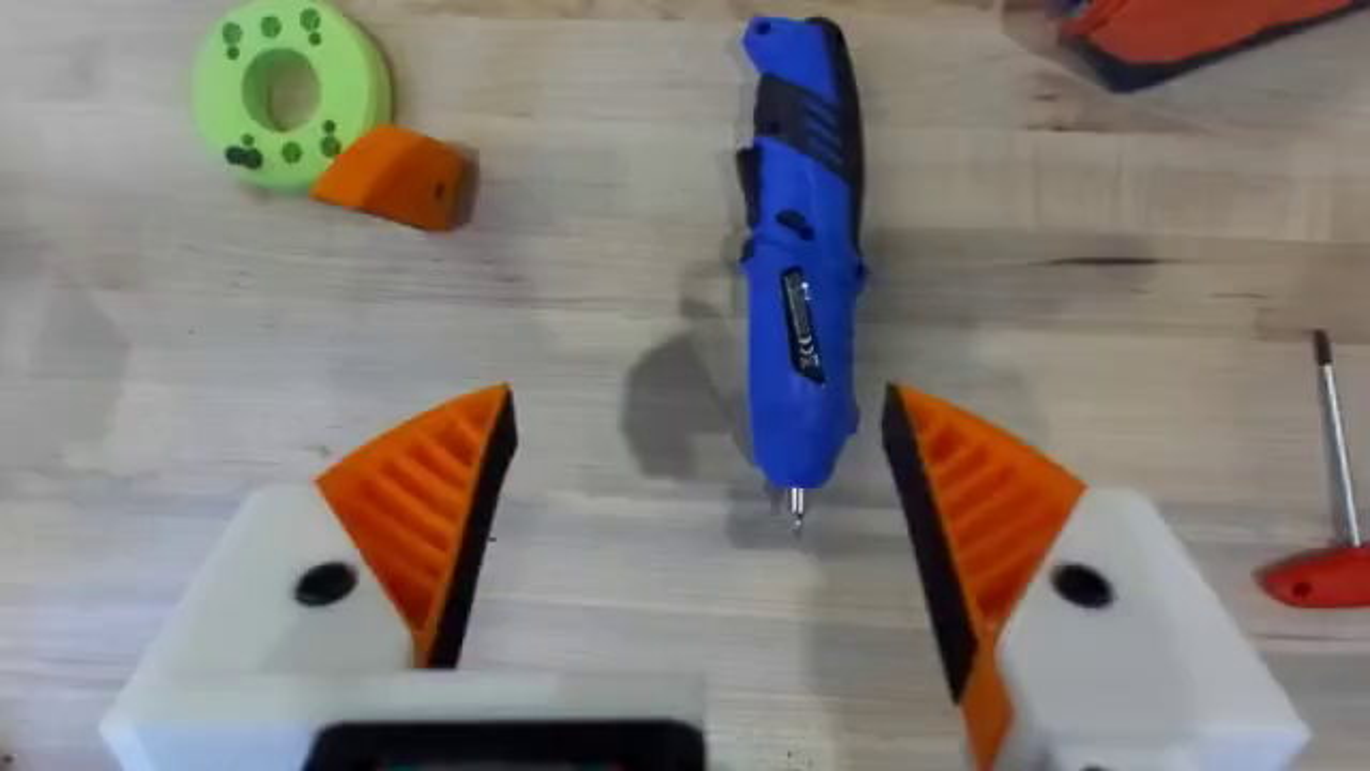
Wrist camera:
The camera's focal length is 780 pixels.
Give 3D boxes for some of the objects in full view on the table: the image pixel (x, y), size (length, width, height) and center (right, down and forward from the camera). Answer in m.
- orange plastic part: [405, 176]; [0.036, 0.028, 0.085]; [-0.118, -0.088, 0.335] m

